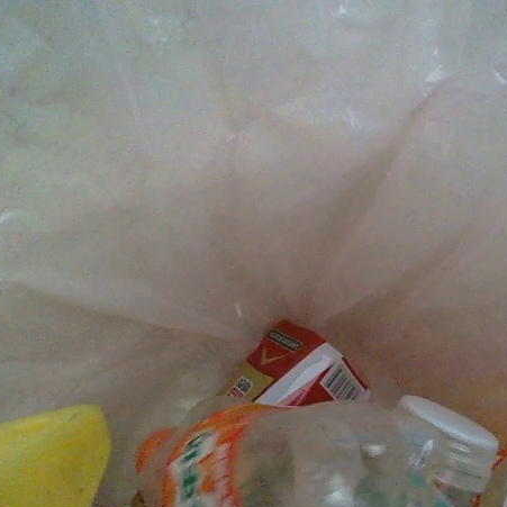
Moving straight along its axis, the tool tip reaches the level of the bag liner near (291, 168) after 7.6cm.
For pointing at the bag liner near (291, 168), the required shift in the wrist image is up.
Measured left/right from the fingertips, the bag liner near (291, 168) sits 1.0cm left.
